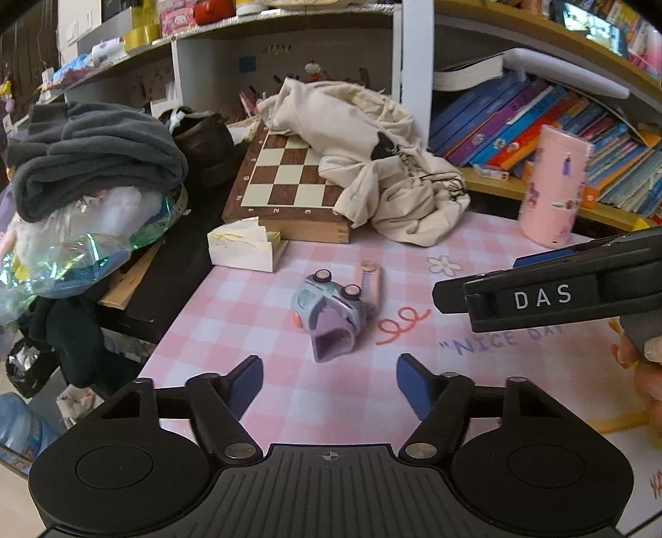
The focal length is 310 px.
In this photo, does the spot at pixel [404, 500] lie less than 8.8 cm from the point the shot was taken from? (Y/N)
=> Y.
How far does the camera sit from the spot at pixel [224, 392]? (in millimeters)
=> Around 97 mm.
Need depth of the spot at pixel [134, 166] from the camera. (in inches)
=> Around 10.3 in.
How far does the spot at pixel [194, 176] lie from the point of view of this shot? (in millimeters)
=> Around 355 mm.
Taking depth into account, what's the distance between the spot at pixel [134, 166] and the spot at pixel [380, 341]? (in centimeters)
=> Around 30.4 cm.
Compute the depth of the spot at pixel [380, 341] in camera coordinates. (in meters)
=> Around 0.249 m.
